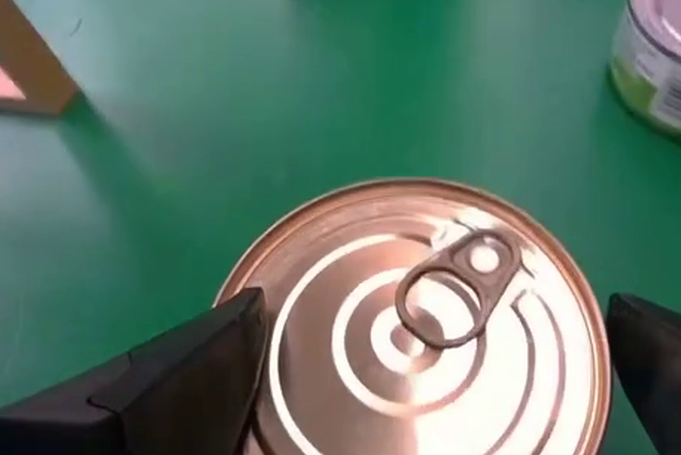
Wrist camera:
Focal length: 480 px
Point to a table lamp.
can't see any table lamp
Find a gold tin and give the pixel.
(417, 336)
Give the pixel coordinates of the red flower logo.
red flower logo not visible
